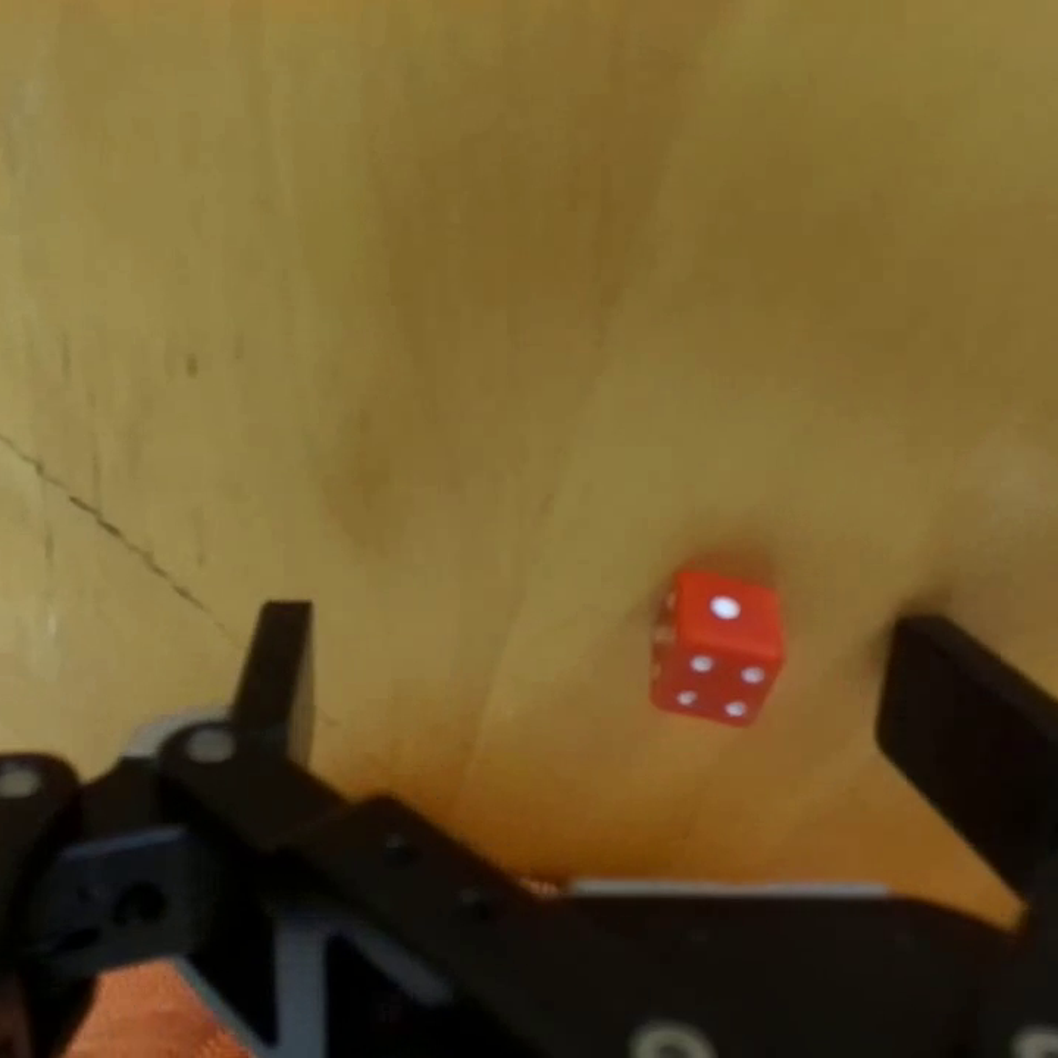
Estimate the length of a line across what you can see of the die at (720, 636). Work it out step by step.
Physical span ≈ 2.2 cm
Edge pixels: (703, 719), (734, 576)
Span in the image = √((734 − 703)² + (719 − 576)²) = 146 px
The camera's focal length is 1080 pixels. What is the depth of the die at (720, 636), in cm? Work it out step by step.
Depth = focal length × physical span ÷ span in the image = 1080 × 2.2 ÷ 146 = 16.3 cm
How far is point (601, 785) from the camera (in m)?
0.197
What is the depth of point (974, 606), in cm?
15.7
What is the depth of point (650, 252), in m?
0.131
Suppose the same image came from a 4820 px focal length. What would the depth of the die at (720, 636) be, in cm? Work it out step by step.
Depth = focal length × physical span ÷ span in the image = 4820 × 2.2 ÷ 146 = 72.6 cm
